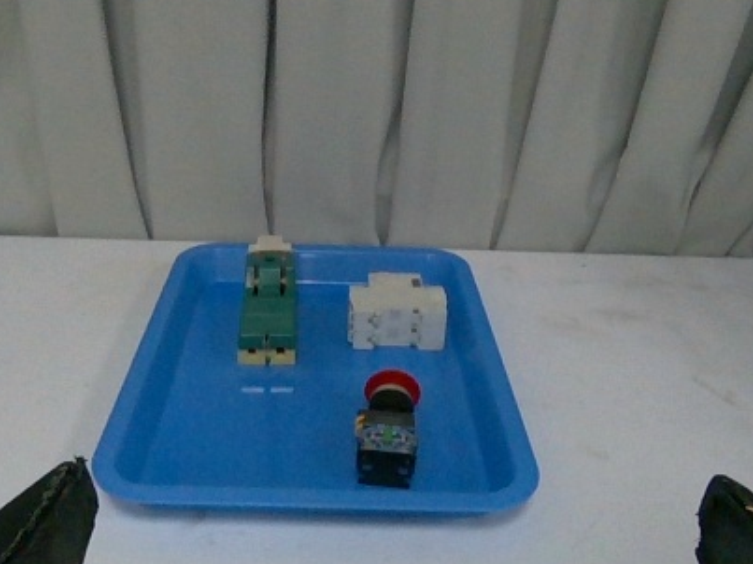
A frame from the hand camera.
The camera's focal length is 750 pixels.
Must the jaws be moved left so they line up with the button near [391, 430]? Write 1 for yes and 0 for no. 0
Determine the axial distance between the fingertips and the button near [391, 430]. 0.28 metres
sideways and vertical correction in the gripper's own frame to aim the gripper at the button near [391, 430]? right: 0.04 metres, down: 0.22 metres
